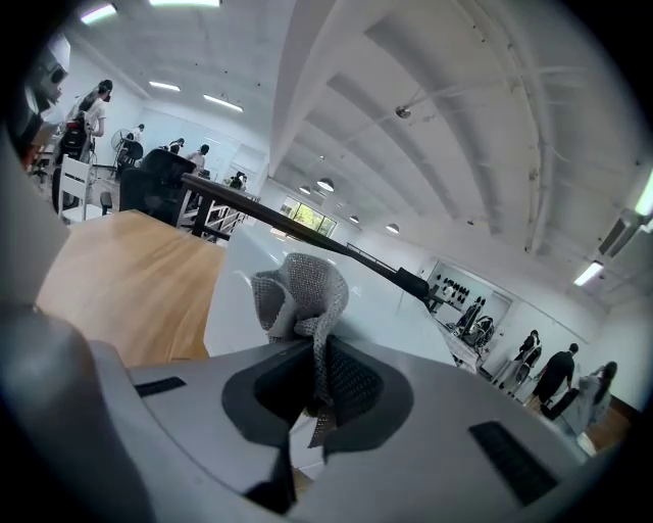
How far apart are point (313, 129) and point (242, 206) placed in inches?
171.70

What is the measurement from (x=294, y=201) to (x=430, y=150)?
4.917 metres

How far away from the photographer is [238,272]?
174 millimetres

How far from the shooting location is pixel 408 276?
4.016 feet

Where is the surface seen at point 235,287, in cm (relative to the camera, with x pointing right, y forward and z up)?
(-11.4, 17.5, -3.6)

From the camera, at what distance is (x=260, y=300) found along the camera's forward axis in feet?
0.353

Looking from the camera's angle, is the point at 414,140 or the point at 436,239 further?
the point at 436,239

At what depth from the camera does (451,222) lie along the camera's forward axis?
4.584m

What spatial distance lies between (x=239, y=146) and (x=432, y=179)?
5.918m

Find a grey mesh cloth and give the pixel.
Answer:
(301, 294)

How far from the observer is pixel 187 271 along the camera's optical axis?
0.398 m

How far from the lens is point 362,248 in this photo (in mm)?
7058

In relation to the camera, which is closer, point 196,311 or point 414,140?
point 196,311

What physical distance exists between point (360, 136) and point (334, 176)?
2.529 meters

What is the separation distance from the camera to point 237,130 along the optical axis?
3.540 m

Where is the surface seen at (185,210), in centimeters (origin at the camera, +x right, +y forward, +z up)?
(-84.5, 71.0, 28.9)

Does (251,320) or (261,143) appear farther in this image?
(261,143)

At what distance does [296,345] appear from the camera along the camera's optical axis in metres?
0.090
